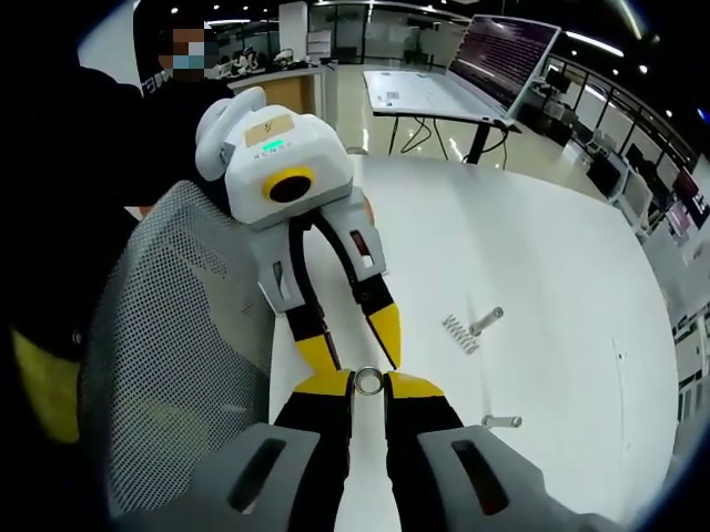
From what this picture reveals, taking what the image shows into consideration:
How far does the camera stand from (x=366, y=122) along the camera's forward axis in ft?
7.633

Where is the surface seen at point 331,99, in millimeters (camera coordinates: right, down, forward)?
(-312, -1614, 1768)

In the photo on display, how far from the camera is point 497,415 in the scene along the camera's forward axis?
19.7 cm

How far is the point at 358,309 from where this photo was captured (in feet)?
0.877

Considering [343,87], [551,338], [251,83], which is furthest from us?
[343,87]

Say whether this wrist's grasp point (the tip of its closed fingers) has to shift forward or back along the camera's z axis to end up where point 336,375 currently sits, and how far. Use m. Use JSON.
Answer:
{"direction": "back", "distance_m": 0.021}

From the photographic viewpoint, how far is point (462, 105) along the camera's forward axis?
0.322m

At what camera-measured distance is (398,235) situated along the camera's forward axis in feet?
1.086

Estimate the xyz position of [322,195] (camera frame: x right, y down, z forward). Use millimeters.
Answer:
(-25, -45, 135)

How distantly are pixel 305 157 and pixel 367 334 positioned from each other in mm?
200

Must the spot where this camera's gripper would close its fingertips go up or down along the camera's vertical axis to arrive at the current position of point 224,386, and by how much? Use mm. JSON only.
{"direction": "down", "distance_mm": 54}

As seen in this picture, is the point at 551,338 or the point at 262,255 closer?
the point at 262,255

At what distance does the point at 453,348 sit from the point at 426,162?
1.252ft

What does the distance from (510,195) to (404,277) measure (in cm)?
33.3

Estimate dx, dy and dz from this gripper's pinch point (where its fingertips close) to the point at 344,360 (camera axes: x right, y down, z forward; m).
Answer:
(-0.025, 0.034, 0.109)

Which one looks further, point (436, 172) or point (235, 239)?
point (436, 172)

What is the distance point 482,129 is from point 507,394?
624 millimetres

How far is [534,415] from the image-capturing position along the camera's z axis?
0.190m

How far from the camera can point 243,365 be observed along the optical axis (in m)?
0.216

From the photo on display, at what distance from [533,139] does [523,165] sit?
1647mm

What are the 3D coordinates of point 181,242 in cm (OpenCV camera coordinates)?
(-16.3, -2.5, 16.1)

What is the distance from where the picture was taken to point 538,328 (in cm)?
25.5

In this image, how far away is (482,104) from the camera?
33.4 cm

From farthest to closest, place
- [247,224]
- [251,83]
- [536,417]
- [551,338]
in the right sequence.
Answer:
[251,83], [551,338], [536,417], [247,224]

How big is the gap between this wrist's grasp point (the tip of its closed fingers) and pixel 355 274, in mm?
66

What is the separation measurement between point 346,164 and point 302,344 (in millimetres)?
116
